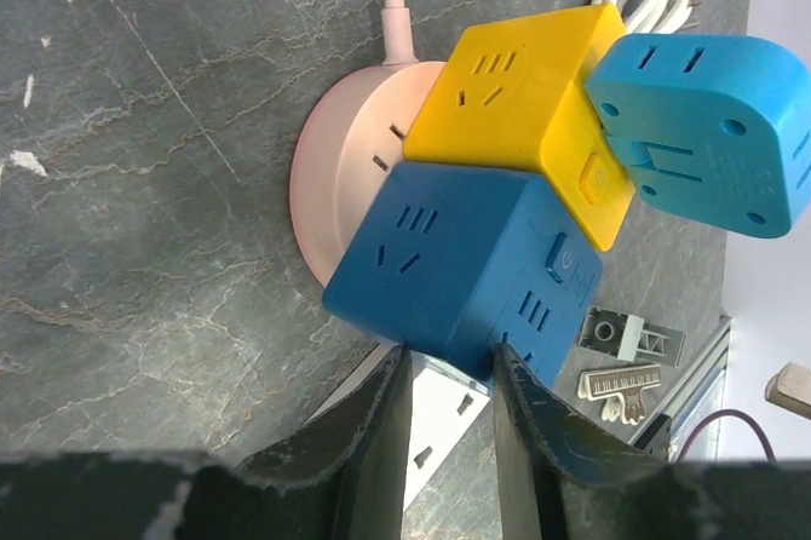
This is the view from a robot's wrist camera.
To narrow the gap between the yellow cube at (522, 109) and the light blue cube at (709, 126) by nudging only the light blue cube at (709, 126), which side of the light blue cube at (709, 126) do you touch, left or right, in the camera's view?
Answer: right
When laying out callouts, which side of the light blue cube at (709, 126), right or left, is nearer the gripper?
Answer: left
